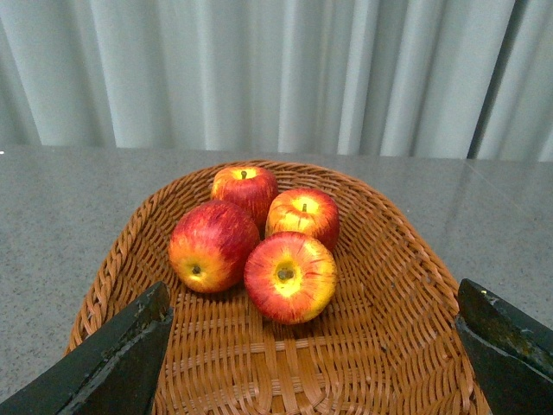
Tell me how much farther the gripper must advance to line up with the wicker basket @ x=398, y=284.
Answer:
5.0 inches.
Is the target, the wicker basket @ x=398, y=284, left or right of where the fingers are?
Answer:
Right.
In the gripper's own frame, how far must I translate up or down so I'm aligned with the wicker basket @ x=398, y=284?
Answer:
4.5 inches down.
